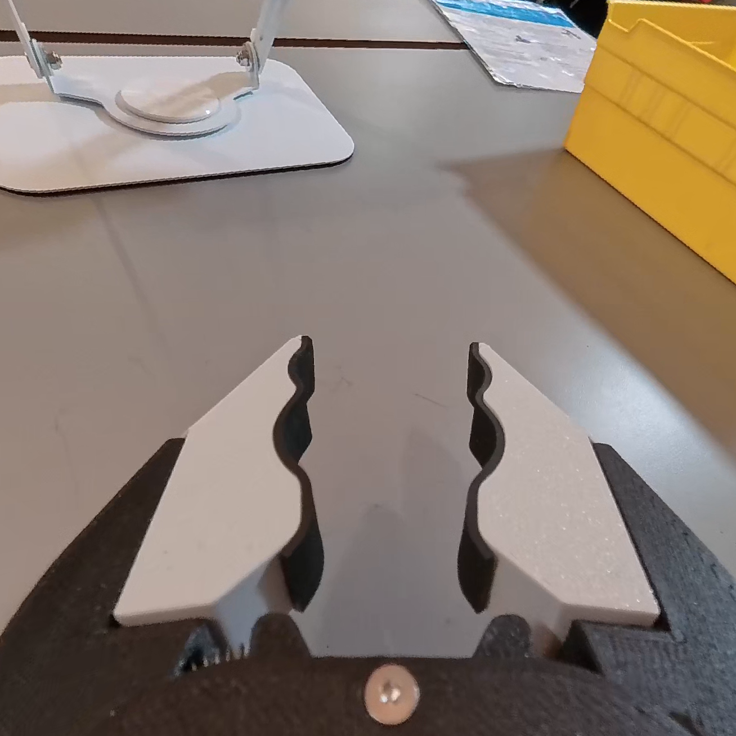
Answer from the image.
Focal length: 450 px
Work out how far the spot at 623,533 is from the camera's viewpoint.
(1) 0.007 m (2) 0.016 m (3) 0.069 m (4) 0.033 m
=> 3
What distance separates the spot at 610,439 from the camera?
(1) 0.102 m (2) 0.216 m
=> 2
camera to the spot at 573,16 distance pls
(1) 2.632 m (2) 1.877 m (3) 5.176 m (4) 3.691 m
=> 1
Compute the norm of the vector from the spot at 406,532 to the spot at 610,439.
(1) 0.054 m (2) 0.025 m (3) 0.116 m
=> 3
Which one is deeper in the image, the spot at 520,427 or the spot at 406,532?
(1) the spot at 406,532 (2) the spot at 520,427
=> 1
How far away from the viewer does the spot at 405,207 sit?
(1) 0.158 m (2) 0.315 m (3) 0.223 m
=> 2
